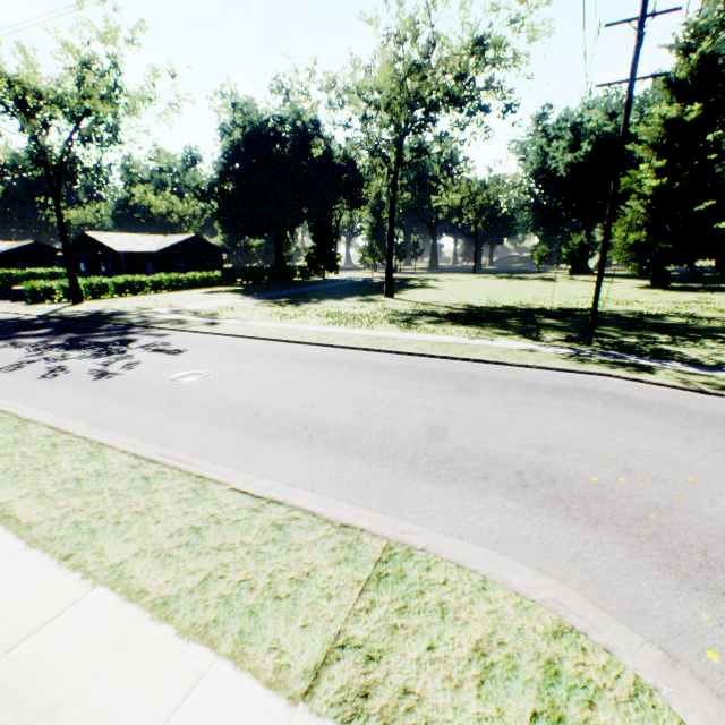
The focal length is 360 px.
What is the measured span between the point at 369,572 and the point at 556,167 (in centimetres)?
6966

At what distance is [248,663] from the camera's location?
10.4 feet

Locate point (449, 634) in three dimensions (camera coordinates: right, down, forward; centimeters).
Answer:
(81, 254, 337)

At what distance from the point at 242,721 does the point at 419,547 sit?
7.65 feet

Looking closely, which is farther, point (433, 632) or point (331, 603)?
point (331, 603)

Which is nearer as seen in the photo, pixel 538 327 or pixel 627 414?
pixel 627 414

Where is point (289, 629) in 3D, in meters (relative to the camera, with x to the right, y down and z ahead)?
(-0.69, 2.54, 3.45)

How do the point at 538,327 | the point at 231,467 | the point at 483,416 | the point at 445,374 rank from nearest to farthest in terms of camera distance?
the point at 231,467, the point at 483,416, the point at 445,374, the point at 538,327

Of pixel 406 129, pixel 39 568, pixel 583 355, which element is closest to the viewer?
pixel 39 568

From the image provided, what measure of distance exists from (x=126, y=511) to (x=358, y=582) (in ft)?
11.5

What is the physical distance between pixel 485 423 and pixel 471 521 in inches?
128

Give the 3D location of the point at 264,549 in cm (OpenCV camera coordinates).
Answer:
(-119, 227, 439)

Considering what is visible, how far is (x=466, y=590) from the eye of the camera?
3.81 metres

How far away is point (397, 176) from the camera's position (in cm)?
2936

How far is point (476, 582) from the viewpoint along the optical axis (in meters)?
3.91

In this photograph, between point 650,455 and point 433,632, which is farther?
point 650,455

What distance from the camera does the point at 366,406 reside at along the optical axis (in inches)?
348

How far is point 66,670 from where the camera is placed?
3.13m

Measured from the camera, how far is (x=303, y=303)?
2931cm

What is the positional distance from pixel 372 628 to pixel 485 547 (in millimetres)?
1779

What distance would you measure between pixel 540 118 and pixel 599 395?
72.6 metres

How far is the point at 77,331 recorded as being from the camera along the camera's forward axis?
61.6 feet

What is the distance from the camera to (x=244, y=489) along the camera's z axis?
5.53m
